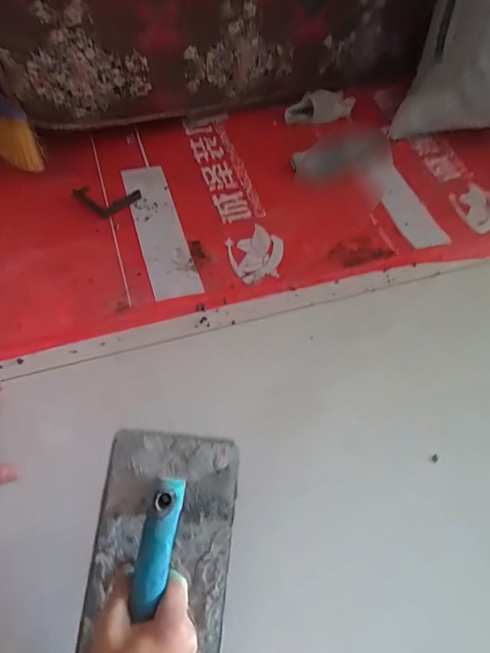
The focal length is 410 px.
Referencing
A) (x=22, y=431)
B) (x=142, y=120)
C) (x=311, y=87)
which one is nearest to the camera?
(x=22, y=431)

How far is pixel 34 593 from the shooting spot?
19.29 inches

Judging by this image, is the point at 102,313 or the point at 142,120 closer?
the point at 102,313

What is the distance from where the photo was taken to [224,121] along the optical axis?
0.871m

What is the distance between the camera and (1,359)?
611 millimetres

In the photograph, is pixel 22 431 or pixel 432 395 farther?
pixel 432 395

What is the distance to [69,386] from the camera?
1.973ft

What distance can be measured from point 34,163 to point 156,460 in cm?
63.3

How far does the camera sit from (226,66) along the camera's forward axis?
79.2cm

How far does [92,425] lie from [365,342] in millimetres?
441

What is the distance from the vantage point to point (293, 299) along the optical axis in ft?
2.278

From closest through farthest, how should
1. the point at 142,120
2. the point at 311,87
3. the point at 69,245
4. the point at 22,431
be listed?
1. the point at 22,431
2. the point at 69,245
3. the point at 142,120
4. the point at 311,87

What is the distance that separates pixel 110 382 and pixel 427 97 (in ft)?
2.774

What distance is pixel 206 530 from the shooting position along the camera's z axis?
44.0cm

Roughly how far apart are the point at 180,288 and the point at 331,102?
565mm

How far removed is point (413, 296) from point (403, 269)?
5.6 cm

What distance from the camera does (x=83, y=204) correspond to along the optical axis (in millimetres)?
777

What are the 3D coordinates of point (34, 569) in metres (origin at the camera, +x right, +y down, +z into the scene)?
(-0.260, 0.300, 0.501)

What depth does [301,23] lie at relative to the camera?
2.606 ft

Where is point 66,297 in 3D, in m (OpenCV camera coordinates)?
(-0.293, -0.048, 0.667)

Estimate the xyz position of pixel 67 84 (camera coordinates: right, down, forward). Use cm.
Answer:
(-30.3, -41.3, 69.4)

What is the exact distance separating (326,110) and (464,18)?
29.9 centimetres

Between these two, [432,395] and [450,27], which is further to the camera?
[450,27]
